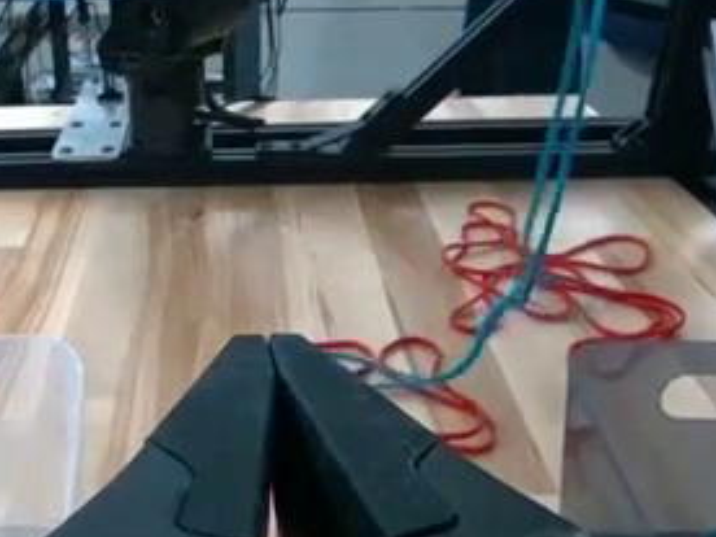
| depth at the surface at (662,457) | 377 mm |
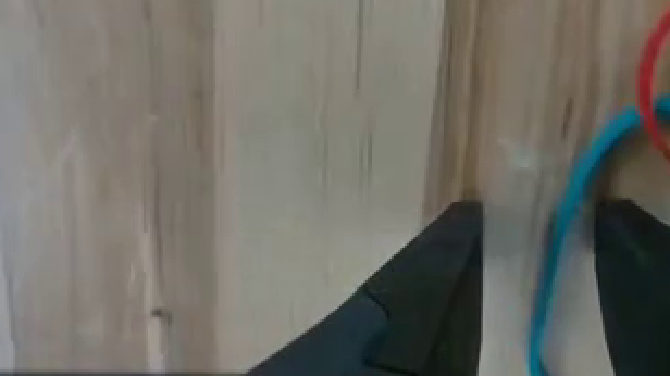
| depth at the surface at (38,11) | 105 mm |
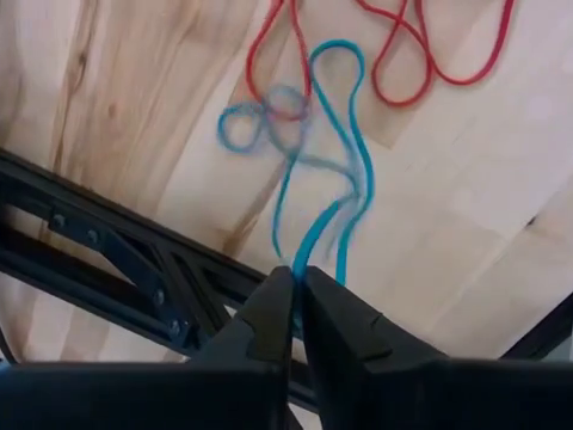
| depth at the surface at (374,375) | 55 mm |
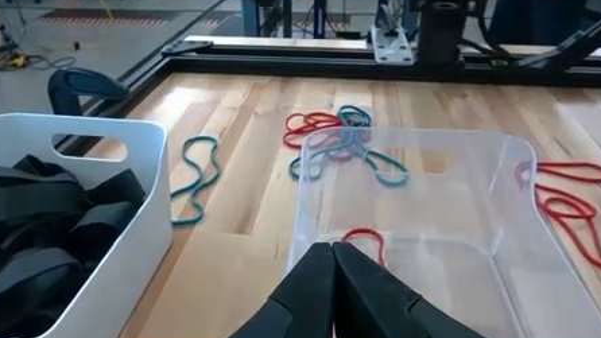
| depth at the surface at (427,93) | 543 mm |
